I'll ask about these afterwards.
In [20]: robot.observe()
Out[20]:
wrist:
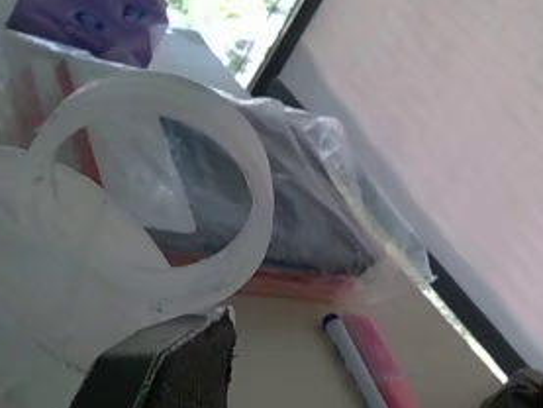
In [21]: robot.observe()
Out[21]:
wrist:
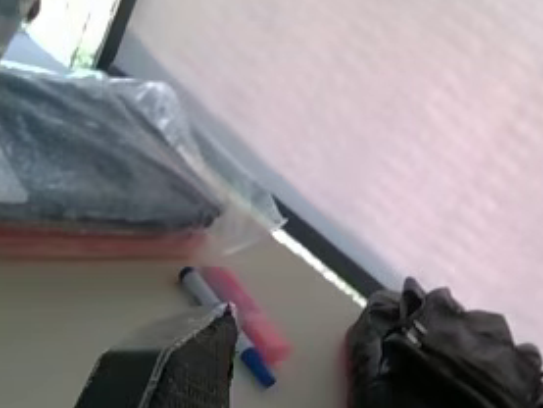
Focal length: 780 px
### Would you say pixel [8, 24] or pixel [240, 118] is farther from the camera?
pixel [240, 118]

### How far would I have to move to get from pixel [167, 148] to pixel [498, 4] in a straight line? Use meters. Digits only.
0.400

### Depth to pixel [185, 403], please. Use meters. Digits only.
0.080

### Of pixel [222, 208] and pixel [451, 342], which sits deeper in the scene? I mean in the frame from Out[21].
pixel [222, 208]

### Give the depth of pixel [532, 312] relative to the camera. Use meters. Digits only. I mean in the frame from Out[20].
0.862

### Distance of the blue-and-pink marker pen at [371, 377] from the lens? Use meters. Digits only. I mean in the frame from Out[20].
0.552

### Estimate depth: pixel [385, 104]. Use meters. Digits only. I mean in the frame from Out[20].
1.028

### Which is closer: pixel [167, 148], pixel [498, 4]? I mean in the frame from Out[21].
pixel [167, 148]

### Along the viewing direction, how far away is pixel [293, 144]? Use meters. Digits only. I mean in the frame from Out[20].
0.629

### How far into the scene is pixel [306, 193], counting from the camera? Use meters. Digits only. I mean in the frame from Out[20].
0.601

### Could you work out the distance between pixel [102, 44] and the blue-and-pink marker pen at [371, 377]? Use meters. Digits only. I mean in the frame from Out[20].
0.382

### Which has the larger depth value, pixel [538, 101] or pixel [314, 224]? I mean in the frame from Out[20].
pixel [538, 101]

